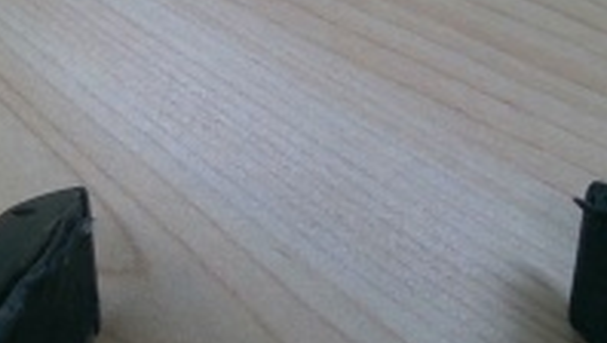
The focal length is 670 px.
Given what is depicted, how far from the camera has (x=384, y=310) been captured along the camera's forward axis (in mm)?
110

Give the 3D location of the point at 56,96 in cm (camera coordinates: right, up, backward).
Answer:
(-4.8, 1.5, -12.8)

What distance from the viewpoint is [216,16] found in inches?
5.42

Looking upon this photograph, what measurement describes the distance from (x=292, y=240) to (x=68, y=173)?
4.3cm

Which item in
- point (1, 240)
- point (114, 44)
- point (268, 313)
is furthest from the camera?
point (114, 44)

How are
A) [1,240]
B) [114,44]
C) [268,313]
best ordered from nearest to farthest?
[1,240] < [268,313] < [114,44]

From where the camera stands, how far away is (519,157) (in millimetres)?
124

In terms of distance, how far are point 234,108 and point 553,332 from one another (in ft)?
0.225

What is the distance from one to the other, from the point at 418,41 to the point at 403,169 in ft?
0.098

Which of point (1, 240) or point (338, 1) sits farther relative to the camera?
point (338, 1)

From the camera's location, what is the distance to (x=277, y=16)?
0.453 feet

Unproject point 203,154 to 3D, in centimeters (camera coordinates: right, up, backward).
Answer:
(-1.8, 0.3, -12.3)

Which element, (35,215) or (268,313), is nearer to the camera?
(35,215)

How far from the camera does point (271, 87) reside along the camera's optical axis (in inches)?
5.12

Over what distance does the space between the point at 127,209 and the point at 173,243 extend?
0.011m

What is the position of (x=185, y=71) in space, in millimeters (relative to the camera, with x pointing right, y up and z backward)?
(-23, 20, -131)

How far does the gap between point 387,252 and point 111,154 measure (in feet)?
0.174

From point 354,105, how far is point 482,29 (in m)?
0.033

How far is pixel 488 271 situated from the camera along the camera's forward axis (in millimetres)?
114

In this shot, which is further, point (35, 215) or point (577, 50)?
point (577, 50)

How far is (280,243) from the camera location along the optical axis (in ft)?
0.377

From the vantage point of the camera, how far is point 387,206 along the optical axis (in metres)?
0.119

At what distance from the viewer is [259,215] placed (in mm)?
117
